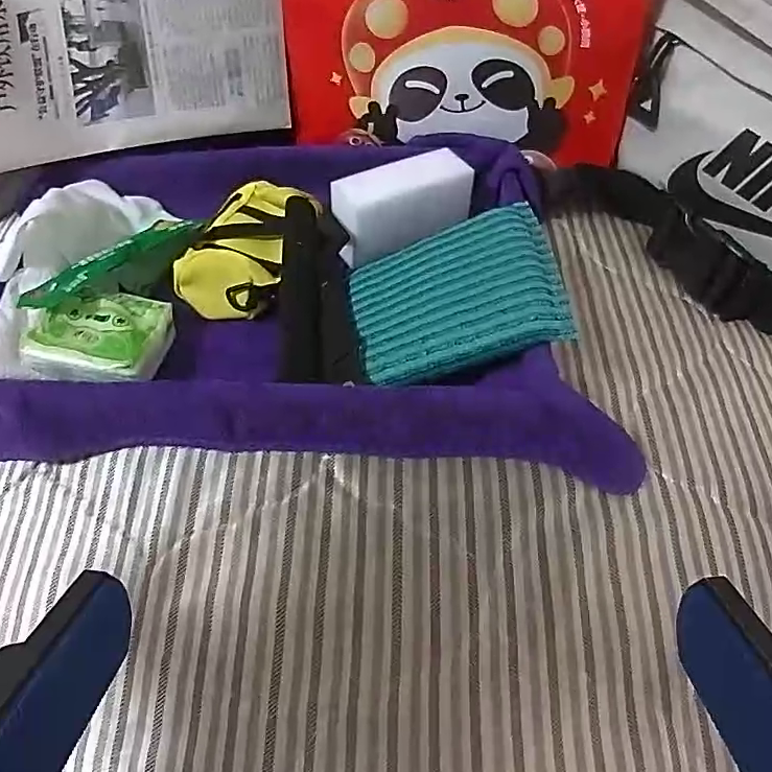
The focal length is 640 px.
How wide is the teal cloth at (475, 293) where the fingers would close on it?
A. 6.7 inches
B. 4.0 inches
B.

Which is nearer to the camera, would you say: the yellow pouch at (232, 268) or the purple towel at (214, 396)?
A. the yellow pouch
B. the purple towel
B.

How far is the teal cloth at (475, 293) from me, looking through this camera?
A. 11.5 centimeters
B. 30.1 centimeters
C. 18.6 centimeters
B.

